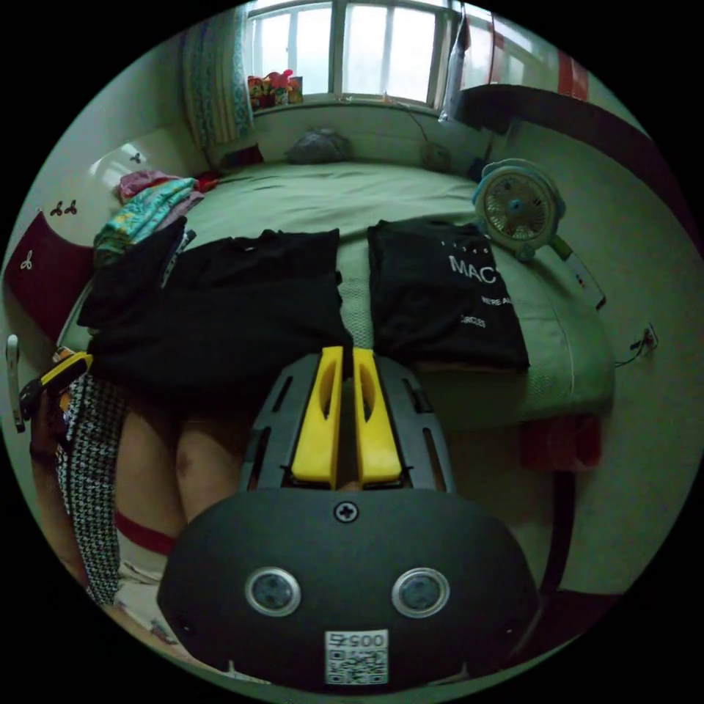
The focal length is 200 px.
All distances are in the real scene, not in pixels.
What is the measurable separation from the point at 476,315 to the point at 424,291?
0.335 ft

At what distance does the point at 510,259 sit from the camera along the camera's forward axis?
1.649ft

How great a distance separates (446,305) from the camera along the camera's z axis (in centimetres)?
31.4

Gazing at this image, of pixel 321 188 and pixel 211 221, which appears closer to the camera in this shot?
pixel 211 221

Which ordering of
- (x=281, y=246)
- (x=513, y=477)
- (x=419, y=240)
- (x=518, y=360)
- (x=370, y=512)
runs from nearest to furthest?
(x=370, y=512)
(x=518, y=360)
(x=419, y=240)
(x=281, y=246)
(x=513, y=477)

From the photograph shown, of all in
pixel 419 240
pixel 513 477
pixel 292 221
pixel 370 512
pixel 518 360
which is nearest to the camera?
pixel 370 512

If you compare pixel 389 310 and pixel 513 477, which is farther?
pixel 513 477

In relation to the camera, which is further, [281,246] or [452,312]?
[281,246]

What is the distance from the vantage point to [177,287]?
0.410 metres

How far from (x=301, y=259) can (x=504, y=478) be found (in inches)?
44.45

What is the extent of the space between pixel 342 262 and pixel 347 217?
0.246m

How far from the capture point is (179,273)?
1.416ft

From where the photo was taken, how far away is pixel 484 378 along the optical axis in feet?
1.072

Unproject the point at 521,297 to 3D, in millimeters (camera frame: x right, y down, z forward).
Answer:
(445, -157, 425)

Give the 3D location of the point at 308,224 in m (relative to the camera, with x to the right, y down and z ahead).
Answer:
(-0.138, -0.400, 0.537)

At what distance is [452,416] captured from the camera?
0.341 metres

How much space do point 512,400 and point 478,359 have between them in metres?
0.154

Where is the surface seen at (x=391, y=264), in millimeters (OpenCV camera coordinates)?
(72, -177, 368)

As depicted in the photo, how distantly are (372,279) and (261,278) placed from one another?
0.249 m

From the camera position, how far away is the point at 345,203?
0.606m

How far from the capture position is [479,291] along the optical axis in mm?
348

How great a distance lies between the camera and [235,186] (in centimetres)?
82.2

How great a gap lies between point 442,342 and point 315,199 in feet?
2.386
